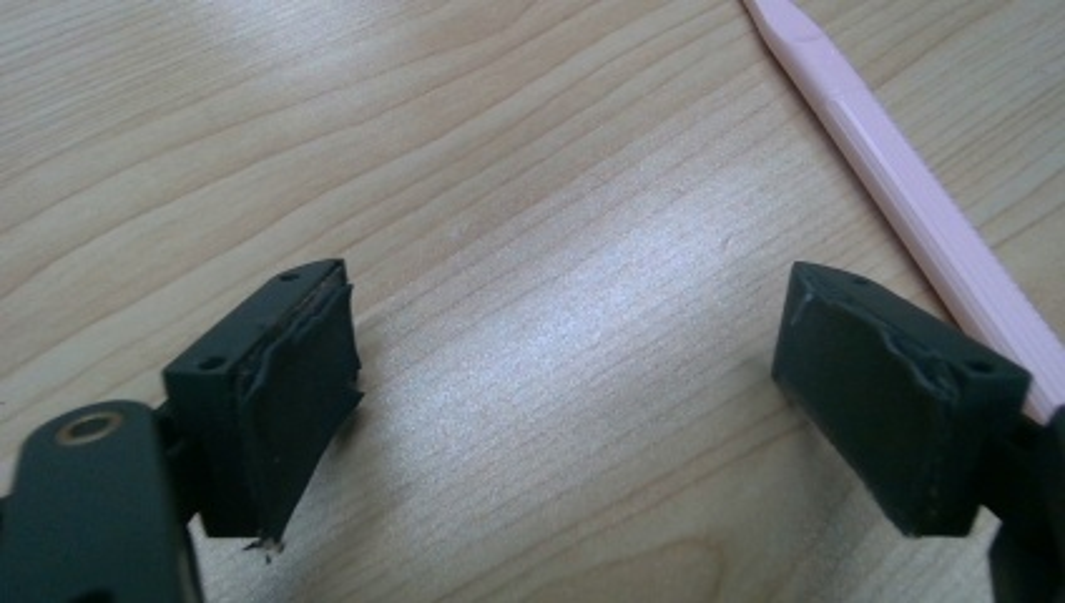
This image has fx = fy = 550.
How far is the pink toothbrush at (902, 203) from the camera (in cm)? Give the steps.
Physical size ≈ 1.4 cm
Opposite edges: (884, 218), (936, 178)
Apparent size = sqrt((936 - 884)^2 + (218 - 178)^2) = 66 px
Depth = focal length * physical size / apparent size = 550 * 1.4 / 66 = 11.7 cm
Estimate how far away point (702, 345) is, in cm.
10.7
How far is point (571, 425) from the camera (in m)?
0.10
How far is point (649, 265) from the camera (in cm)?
11.4
